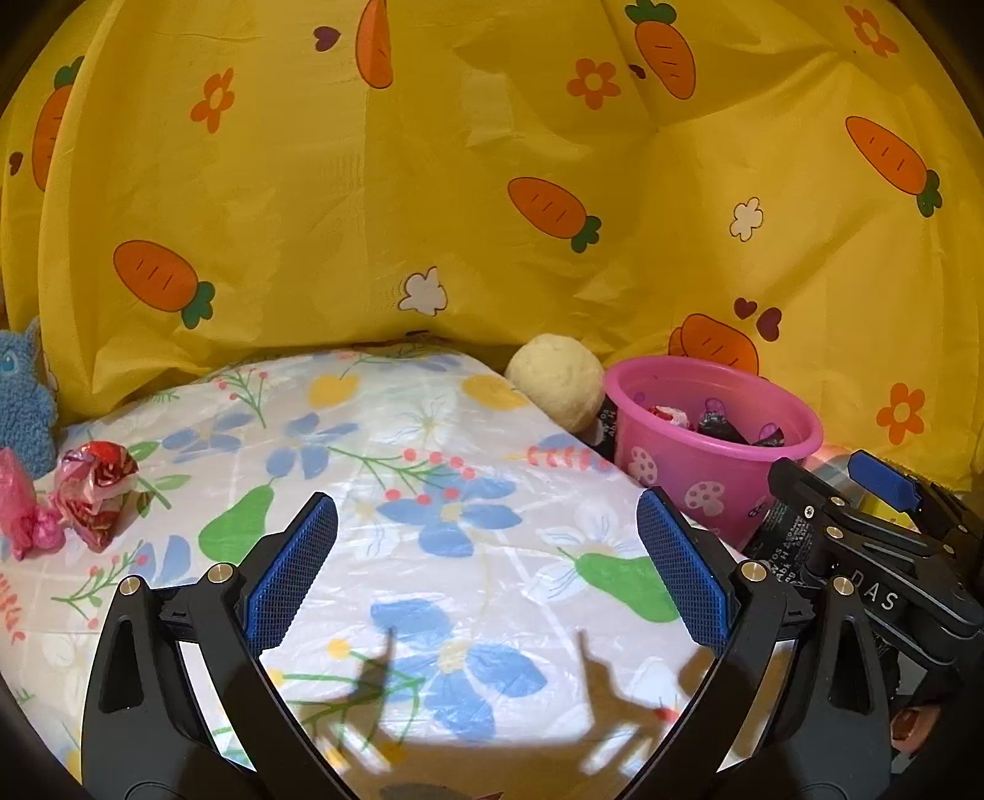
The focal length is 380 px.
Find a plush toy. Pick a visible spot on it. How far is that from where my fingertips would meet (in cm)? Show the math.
Where the fingertips would meet: pixel (486, 490), depth: about 13.1 cm
Plush toy: pixel (555, 370), depth: about 47.6 cm
Ahead = object depth - fingertip depth = 47.6 - 13.1 = 34.5 cm
Right of the fingertips: about 8.7 cm
Down from the fingertips: about -6.3 cm
Straight-line distance = sqrt(ahead^2 + right^2 + down^2) = sqrt(34.5^2 + 8.7^2 + (-6.3)^2) = 36.1 cm
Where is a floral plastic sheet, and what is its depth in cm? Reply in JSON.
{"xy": [545, 665], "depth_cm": 16.5}
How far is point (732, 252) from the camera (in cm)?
43.1
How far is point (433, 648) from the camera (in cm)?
17.2
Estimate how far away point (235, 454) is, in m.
0.300
